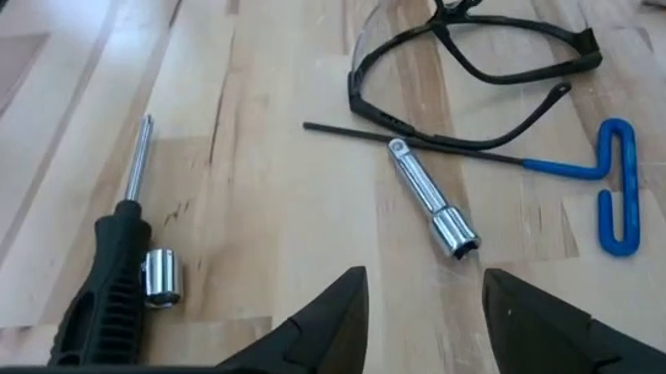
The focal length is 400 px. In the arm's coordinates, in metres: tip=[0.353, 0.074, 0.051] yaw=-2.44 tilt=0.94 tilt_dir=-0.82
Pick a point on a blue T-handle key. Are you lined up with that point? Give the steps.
Blue T-handle key: pixel (629, 187)
Spot straight below the gripper: (426, 345)
Offset right in the picture ≈ 0.099 m
Offset up in the picture ≈ 0.069 m
Picture right, in the arm's axes = (cos(yaw), sin(yaw)) = (cos(-2.44), sin(-2.44)) = (-0.764, -0.645)
Picture up, in the arm's axes = (-sin(yaw), cos(yaw)) = (0.645, -0.764)
Move = offset right × picture right + offset up × picture up = 0.099 × (-0.764, -0.645) + 0.069 × (0.645, -0.764) = (-0.031, -0.117) m
Goal = tip + move = (0.353, 0.074) + (-0.031, -0.117) = (0.322, -0.043) m
Length of the move = √((-0.031)² + (-0.117)²) = 0.121 m
Lined up (within 0.02 m)? 0.121 ≥ 0.02, so no
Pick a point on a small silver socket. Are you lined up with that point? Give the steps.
Small silver socket: pixel (161, 277)
Spot straight below the gripper: (426, 345)
Offset right in the picture ≈ -0.109 m
Offset up in the picture ≈ 0.024 m
Picture right, in the arm's axes = (cos(yaw), sin(yaw)) = (cos(-2.44), sin(-2.44)) = (-0.764, -0.645)
Picture up, in the arm's axes = (-sin(yaw), cos(yaw)) = (0.645, -0.764)
Move = offset right × picture right + offset up × picture up = -0.109 × (-0.764, -0.645) + 0.024 × (0.645, -0.764) = (0.099, 0.052) m
Goal = tip + move = (0.353, 0.074) + (0.099, 0.052) = (0.452, 0.126) m
Length of the move = √(0.099² + 0.052²) = 0.112 m
Lined up (within 0.02 m)? 0.112 ≥ 0.02, so no
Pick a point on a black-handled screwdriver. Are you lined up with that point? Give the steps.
Black-handled screwdriver: pixel (106, 297)
Spot straight below the gripper: (426, 345)
Offset right in the picture ≈ -0.122 m
Offset up in the picture ≈ 0.012 m
Picture right, in the arm's axes = (cos(yaw), sin(yaw)) = (cos(-2.44), sin(-2.44)) = (-0.764, -0.645)
Picture up, in the arm's axes = (-sin(yaw), cos(yaw)) = (0.645, -0.764)
Move = offset right × picture right + offset up × picture up = -0.122 × (-0.764, -0.645) + 0.012 × (0.645, -0.764) = (0.101, 0.070) m
Goal = tip + move = (0.353, 0.074) + (0.101, 0.070) = (0.454, 0.144) m
Length of the move = √(0.101² + 0.070²) = 0.123 m
Lined up (within 0.02 m)? 0.123 ≥ 0.02, so no
